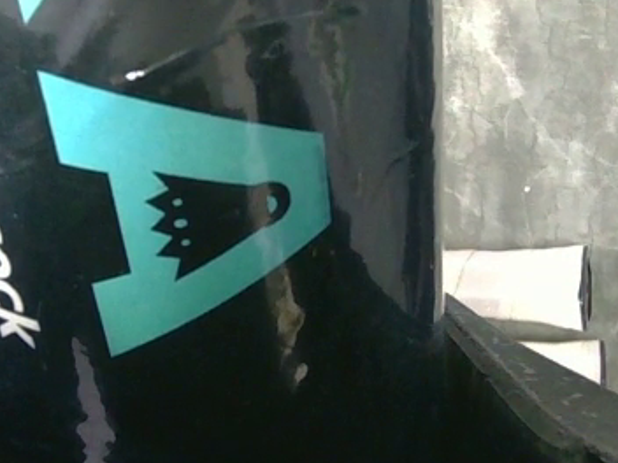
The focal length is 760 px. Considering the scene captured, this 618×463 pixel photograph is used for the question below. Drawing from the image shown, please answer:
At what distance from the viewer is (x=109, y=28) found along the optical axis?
61 mm

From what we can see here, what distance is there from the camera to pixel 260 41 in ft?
0.214

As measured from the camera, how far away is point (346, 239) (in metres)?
0.078

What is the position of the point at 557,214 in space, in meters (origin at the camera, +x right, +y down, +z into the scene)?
(0.096, -0.007, 0.301)

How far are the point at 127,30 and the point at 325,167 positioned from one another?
2.3 cm

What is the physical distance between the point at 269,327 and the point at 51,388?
2.4cm

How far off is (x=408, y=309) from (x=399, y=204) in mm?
14

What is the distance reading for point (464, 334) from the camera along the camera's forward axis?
11.5cm

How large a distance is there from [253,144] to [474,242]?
25.4cm

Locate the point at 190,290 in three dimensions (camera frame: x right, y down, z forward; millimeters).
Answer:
(-12, 6, 73)

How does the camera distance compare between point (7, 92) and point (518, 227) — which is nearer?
point (7, 92)

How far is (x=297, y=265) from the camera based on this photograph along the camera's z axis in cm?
7.6

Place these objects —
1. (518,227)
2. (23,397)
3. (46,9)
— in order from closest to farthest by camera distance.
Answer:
(46,9) < (23,397) < (518,227)

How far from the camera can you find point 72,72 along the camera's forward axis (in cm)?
6.3

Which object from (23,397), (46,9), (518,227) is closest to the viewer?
(46,9)

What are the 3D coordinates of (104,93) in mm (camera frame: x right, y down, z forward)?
(-18, -12, 64)

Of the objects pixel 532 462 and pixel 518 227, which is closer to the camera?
pixel 532 462

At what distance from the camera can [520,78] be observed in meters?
0.311

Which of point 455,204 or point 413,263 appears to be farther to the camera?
point 455,204

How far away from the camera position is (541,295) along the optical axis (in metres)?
0.279

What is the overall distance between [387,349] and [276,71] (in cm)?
3.7

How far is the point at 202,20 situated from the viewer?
63 millimetres
